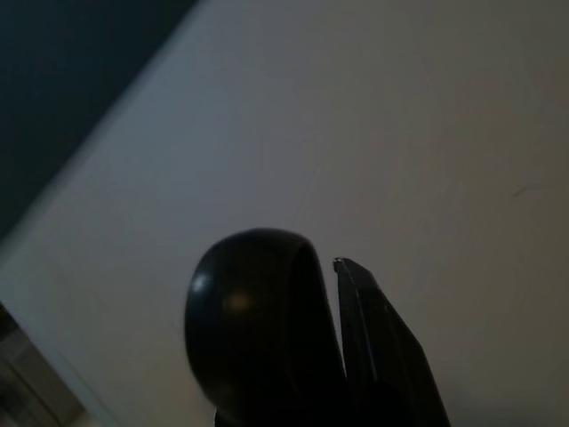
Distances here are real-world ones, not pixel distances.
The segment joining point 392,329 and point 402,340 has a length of 0.3 centimeters.
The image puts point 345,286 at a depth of 9.4 centimeters.
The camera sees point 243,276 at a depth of 6.9 centimeters.
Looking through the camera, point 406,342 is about 7.6 centimeters away.
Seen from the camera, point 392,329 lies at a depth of 7.7 centimeters.
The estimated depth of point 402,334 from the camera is 7.8 centimeters.
